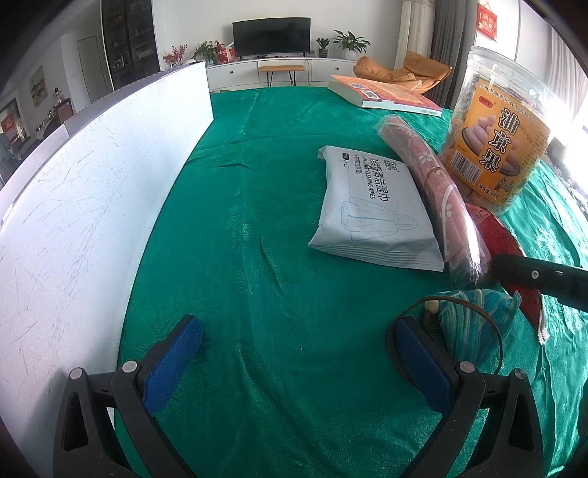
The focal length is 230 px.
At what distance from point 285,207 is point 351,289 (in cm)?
8.0

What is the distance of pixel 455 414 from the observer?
0.136ft

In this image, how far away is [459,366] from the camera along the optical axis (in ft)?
0.202

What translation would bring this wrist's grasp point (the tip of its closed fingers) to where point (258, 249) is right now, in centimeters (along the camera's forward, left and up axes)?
(1.5, 2.4, 3.6)

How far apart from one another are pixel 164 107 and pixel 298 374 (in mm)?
235

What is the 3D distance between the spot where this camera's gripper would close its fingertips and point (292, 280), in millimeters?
18

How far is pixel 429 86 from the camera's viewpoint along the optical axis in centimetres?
141.4

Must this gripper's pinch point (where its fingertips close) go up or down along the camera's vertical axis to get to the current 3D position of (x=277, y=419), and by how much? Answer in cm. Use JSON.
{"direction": "down", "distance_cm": 4.5}

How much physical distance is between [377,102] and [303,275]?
359mm

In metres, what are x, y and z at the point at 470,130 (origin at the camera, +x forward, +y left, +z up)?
(0.140, -0.160, 0.112)

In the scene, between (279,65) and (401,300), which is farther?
(279,65)

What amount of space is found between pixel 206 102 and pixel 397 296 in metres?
0.335

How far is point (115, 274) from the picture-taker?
4.35 inches

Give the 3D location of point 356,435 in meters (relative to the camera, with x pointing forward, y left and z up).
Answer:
(0.080, -0.029, -0.089)

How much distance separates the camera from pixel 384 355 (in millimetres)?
105

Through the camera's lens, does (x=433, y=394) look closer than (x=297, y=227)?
Yes

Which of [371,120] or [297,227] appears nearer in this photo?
[297,227]

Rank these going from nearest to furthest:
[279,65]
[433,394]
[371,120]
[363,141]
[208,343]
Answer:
1. [433,394]
2. [208,343]
3. [363,141]
4. [371,120]
5. [279,65]

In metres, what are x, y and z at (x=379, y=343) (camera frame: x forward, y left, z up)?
(0.109, -0.044, -0.049)

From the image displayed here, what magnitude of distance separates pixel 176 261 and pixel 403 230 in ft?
0.496

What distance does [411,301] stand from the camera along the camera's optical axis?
4.83 inches

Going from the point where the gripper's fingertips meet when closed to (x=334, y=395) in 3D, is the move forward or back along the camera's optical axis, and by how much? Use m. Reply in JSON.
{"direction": "back", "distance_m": 0.036}

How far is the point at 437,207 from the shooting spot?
0.141 metres

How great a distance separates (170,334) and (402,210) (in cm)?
15.5

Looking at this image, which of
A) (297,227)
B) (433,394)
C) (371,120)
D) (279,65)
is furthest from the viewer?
(279,65)

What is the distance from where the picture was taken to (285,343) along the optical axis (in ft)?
0.364

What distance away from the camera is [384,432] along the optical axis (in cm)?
8.0
